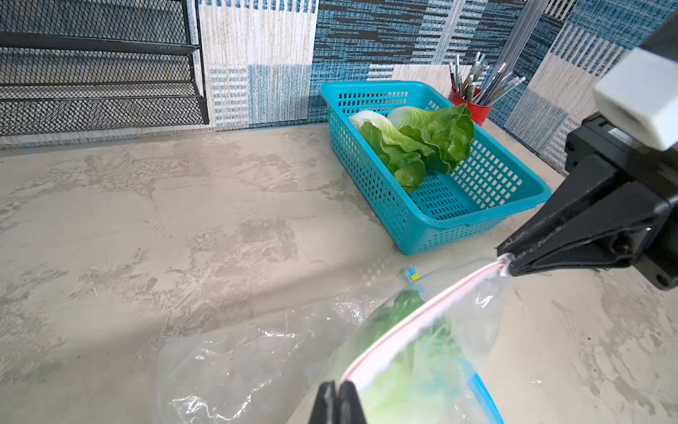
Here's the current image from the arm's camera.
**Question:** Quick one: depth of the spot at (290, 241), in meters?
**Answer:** 0.431 m

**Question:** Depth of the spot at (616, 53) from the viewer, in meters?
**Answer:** 0.632 m

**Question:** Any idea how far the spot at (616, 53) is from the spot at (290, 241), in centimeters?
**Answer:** 75.1 cm

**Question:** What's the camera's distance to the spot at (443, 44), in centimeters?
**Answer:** 71.9 cm

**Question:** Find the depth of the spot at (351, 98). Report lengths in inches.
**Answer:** 23.2 in

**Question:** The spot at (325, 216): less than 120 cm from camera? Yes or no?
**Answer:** yes

